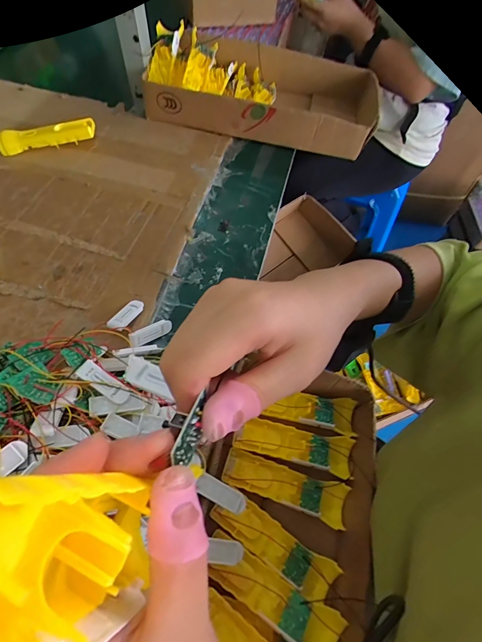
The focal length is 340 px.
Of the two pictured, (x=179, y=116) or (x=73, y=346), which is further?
(x=179, y=116)

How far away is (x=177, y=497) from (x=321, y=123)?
65.1 cm

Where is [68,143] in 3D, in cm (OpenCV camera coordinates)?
(-31.1, -32.0, 61.3)

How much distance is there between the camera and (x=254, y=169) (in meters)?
0.62

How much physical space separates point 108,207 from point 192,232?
0.14 metres

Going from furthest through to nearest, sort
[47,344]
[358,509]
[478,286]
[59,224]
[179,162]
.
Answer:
[179,162]
[59,224]
[358,509]
[47,344]
[478,286]

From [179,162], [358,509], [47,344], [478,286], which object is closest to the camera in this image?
[478,286]

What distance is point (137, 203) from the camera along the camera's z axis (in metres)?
0.55

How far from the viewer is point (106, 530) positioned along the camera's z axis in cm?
10.5

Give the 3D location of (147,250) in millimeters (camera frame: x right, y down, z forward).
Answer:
(-139, -105, 505)

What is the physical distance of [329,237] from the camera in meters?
0.98

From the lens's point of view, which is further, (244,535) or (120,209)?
(120,209)

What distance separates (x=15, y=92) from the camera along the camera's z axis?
2.322 feet

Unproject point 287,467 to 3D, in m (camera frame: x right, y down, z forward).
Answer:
(0.060, 0.190, 0.442)

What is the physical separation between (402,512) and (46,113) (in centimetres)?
87.1

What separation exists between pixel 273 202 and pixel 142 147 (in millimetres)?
264

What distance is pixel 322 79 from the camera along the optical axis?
0.69 meters

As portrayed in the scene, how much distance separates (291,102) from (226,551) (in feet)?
2.72

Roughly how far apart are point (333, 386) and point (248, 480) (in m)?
0.17

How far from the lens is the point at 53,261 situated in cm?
48.2

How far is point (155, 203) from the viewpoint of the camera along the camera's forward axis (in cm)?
55.5

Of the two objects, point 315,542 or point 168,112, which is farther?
point 168,112

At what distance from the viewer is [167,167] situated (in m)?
0.60
